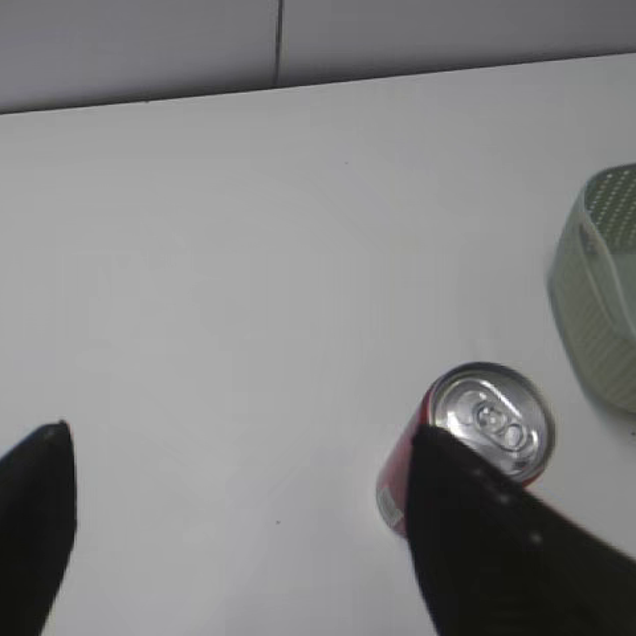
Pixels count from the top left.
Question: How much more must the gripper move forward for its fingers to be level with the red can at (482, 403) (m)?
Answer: Still 0.164 meters.

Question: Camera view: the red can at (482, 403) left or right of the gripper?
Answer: Confirmed: right.

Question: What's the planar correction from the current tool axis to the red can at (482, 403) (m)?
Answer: Move the gripper 0.114 meters to the right and 0.078 meters down.

